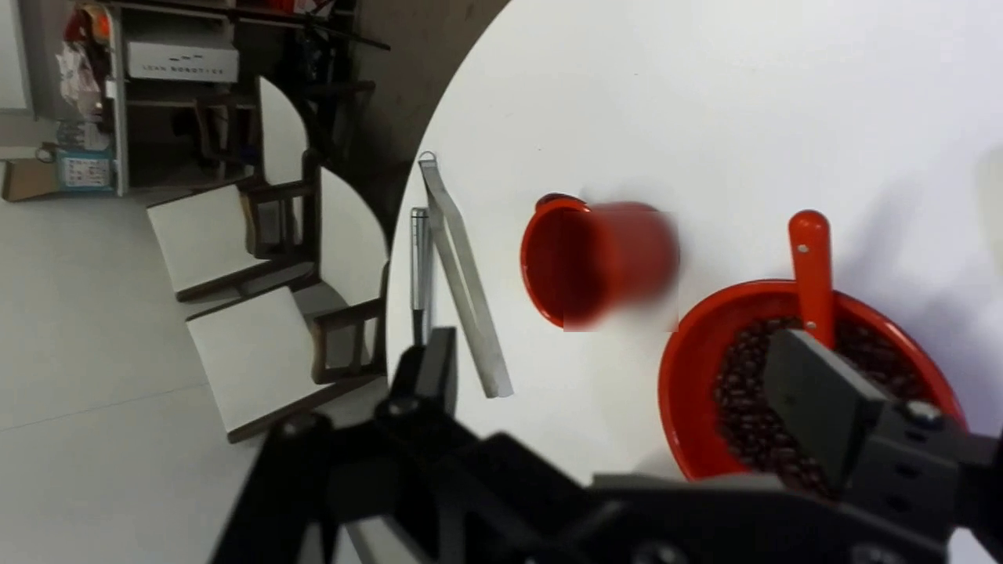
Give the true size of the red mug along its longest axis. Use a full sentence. In the real world, the longest dimension of the red mug is about 11.8 centimeters.
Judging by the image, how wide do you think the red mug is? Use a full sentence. The real width of the red mug is roughly 8.3 centimeters.
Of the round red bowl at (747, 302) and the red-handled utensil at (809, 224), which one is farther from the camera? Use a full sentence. Between the red-handled utensil at (809, 224) and the round red bowl at (747, 302), the more distant from the lens is the round red bowl.
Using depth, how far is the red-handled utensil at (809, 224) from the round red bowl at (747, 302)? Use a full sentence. The real-world distance between the red-handled utensil at (809, 224) and the round red bowl at (747, 302) is approximately 9.4 centimeters.
